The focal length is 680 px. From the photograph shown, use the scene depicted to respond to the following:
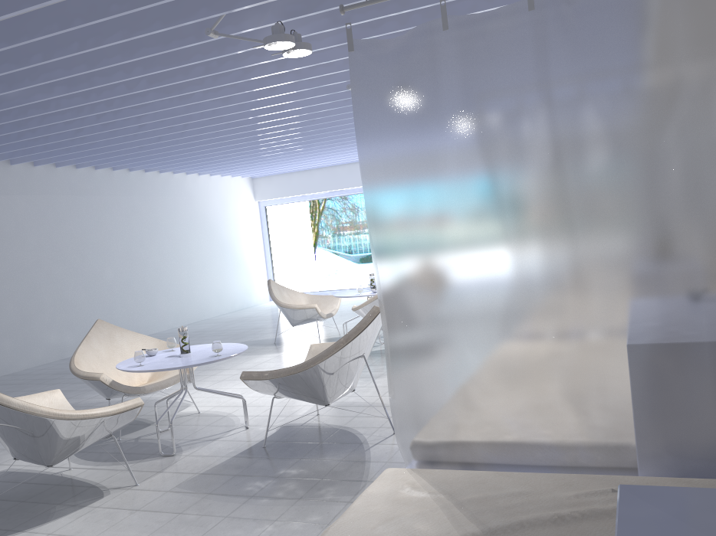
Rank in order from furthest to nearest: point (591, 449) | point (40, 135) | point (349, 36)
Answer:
point (40, 135)
point (349, 36)
point (591, 449)

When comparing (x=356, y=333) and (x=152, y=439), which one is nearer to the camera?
(x=356, y=333)

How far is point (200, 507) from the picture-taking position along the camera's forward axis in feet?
10.4

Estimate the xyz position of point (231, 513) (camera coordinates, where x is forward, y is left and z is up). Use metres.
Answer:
(3.05, 0.57, -1.11)

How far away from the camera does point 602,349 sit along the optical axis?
2.16 meters

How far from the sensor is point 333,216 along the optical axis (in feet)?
48.1

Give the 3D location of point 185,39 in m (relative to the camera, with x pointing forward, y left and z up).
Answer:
(4.18, 1.06, 1.41)

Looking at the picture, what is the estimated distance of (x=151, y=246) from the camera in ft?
34.0

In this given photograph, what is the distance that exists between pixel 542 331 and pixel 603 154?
1.92 feet

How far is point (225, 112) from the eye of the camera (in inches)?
257

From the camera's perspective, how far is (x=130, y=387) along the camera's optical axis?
14.8 ft

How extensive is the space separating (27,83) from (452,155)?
12.1 ft

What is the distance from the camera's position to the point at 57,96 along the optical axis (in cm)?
505

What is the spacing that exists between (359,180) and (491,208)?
10.3m

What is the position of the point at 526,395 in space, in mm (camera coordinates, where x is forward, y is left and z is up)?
(2239, -552, -419)

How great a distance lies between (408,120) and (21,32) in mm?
2642

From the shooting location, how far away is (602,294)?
2.13 m

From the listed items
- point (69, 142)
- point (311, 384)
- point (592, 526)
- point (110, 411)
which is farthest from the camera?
point (69, 142)

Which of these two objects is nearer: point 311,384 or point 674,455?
point 674,455

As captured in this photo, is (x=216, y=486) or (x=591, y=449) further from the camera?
(x=216, y=486)

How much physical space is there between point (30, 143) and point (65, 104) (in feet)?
6.19

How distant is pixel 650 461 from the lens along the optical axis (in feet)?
6.83

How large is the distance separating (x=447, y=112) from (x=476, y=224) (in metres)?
0.39
